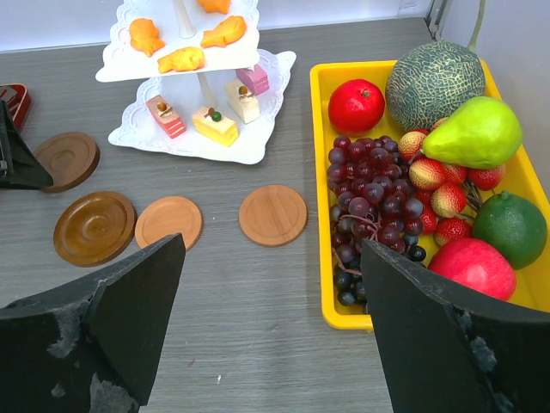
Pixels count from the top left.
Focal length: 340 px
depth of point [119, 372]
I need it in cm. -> About 9.2 centimetres.
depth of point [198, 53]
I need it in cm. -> About 39.0 centimetres.
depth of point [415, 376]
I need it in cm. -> About 9.2 centimetres.
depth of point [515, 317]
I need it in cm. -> About 6.3 centimetres.
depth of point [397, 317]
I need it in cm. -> About 10.5 centimetres.
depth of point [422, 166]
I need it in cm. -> About 36.7 centimetres.
